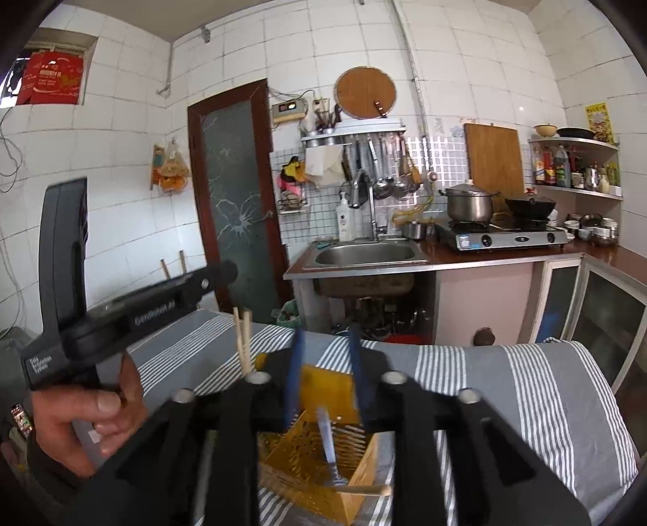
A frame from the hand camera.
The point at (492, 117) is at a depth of 111 centimeters.
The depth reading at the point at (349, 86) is 119 centimeters.
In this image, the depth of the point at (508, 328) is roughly 100 centimeters.
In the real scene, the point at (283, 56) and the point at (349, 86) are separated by 52 centimeters, point to point.
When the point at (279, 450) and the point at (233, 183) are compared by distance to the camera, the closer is the point at (279, 450).
